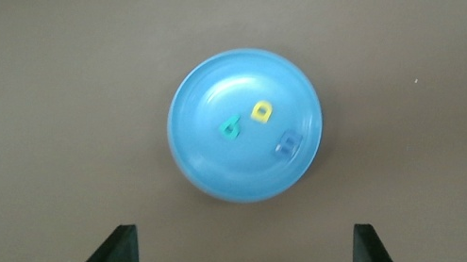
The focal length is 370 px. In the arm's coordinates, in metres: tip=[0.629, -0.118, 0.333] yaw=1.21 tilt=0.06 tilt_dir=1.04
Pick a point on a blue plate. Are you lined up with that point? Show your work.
Blue plate: at (244, 123)
Spot straight below the gripper: (248, 117)
Error right in the image ≈ -0.005 m
Error up in the image ≈ -0.008 m
Image right, in the arm's axes = (cos(yaw), sin(yaw)) = (cos(1.21), sin(1.21)) = (0.353, 0.936)
Image up, in the arm's axes = (-sin(yaw), cos(yaw)) = (-0.936, 0.353)
Move = error right * image right + error up * image up = -0.005 * (0.353, 0.936) + (-0.008) * (-0.936, 0.353) = (0.006, -0.008) m
Goal = tip + move = (0.629, -0.118) + (0.006, -0.008) = (0.635, -0.126) m
Distance to move = sqrt(0.006^2 + (-0.008)^2) = 0.010 m
Lined up (within 0.02 m)? 0.010 < 0.02, so yes
